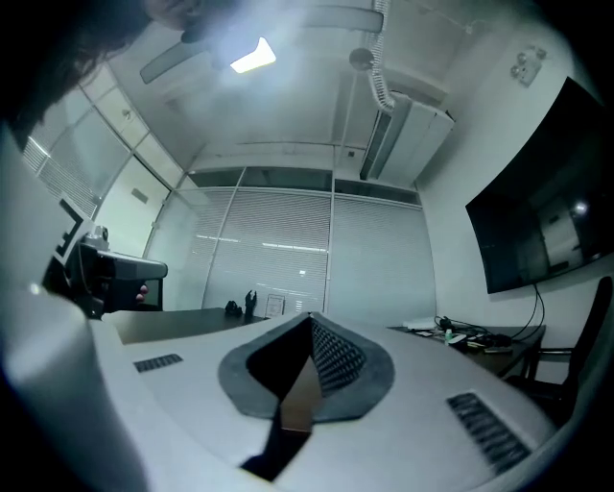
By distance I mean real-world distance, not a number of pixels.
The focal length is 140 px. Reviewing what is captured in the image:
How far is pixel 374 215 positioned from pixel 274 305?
1.497 meters

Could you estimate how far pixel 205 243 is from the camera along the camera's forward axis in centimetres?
156.7

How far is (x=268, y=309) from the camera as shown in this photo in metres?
1.248

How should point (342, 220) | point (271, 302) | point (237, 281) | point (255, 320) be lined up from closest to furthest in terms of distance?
point (255, 320) → point (271, 302) → point (237, 281) → point (342, 220)

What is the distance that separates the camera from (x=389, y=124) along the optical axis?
1.128 metres

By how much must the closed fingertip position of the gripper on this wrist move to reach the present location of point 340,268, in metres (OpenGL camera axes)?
(0.337, -0.232, -1.349)

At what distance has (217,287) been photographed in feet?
4.543

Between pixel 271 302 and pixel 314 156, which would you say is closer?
pixel 271 302

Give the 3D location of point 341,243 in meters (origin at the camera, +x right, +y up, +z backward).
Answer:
(0.359, -0.029, -1.550)

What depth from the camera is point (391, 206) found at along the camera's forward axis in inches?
67.66

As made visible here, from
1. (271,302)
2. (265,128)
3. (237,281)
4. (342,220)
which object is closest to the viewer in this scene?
(271,302)

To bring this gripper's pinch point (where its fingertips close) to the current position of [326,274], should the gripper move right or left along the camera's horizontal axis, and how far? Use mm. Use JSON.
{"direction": "right", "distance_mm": 196}

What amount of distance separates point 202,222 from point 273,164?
1.298 metres

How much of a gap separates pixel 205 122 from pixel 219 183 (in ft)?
4.254

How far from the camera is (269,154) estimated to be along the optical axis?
82.38 inches

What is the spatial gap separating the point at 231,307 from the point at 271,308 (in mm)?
398

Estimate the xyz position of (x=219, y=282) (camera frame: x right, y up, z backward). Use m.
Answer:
(-0.969, -0.459, -1.405)

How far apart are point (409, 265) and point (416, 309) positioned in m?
0.497

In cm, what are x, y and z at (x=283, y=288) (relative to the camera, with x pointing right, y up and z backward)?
(-24.5, -47.7, -139.2)

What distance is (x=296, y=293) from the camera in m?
1.377

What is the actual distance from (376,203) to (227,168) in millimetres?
2308

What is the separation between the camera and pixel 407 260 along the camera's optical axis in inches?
57.44

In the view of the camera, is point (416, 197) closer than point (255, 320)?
No

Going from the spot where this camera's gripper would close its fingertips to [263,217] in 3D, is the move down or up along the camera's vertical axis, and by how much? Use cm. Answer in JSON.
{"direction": "up", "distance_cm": 33.1}

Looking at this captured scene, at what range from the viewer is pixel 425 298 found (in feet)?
4.256

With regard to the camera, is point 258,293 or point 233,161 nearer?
point 258,293

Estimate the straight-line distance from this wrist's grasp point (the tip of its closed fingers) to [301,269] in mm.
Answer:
1376
